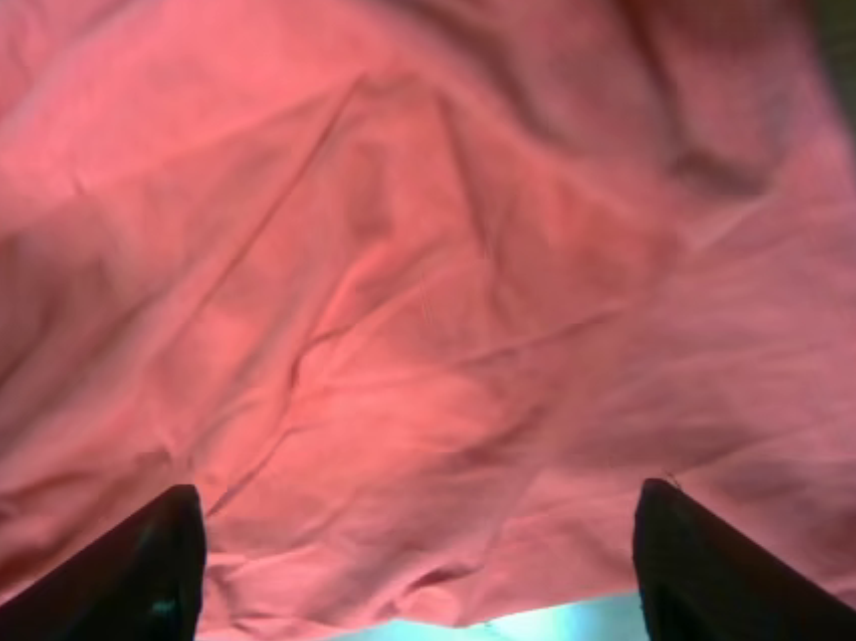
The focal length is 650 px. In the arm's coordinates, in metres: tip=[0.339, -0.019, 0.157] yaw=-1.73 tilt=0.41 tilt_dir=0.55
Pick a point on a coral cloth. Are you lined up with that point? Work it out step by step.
Coral cloth: pixel (382, 228)
Where the gripper would land: (532, 341)
Gap right in the image: about -0.059 m
Gap up in the image: about 0.042 m
Image right, in the arm's axes = (cos(yaw), sin(yaw)) = (cos(-1.73), sin(-1.73)) = (-0.159, -0.987)
Image up, in the arm's axes = (-sin(yaw), cos(yaw)) = (0.987, -0.159)
Move = gap right * image right + gap up * image up = -0.059 * (-0.159, -0.987) + 0.042 * (0.987, -0.159) = (0.051, 0.052) m
New position = tip + move = (0.339, -0.019) + (0.051, 0.052) = (0.390, 0.033) m
Length of the move = sqrt(0.051^2 + 0.052^2) = 0.073 m
Lined up (within 0.02 m)? 0.073 >= 0.02, so no
